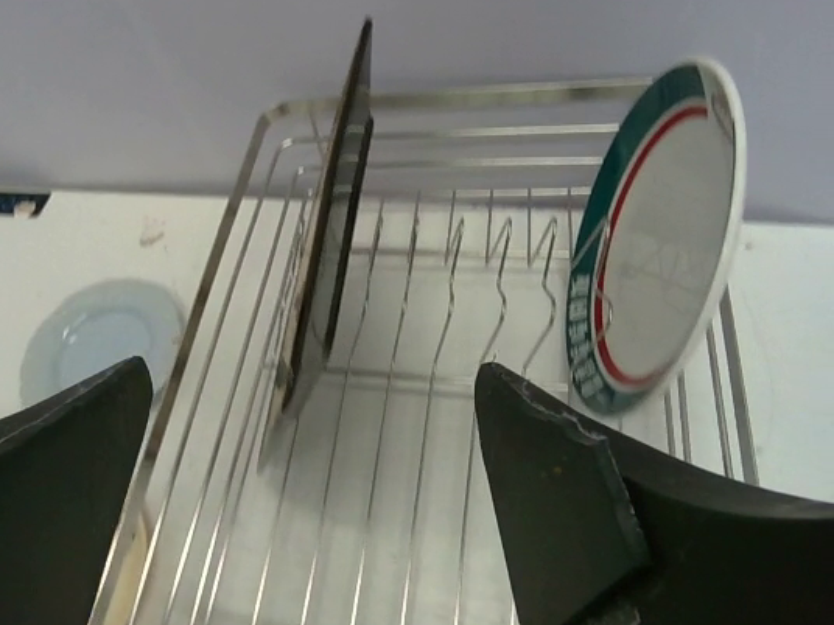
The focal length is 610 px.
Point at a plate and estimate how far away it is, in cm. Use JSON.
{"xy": [658, 230], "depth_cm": 34.7}
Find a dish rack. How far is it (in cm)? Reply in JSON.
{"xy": [352, 555], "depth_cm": 39.9}
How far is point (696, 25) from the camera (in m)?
0.359
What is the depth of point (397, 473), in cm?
42.0
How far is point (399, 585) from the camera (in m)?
0.383
